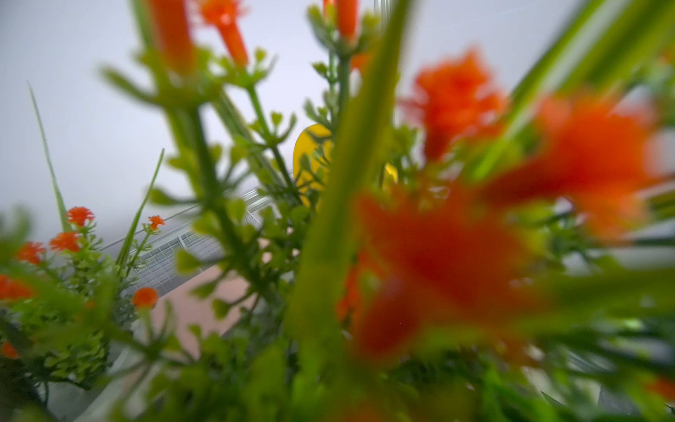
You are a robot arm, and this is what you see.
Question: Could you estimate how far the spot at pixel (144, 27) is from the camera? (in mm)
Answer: 64 mm.

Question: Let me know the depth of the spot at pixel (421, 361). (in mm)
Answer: 71 mm.

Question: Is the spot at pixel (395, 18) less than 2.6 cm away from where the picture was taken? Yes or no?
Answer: No.

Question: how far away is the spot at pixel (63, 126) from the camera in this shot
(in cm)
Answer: 33.2 cm.

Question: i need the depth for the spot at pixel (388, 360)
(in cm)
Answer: 6.1 cm.

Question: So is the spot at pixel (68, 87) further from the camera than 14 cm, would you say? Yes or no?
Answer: Yes.

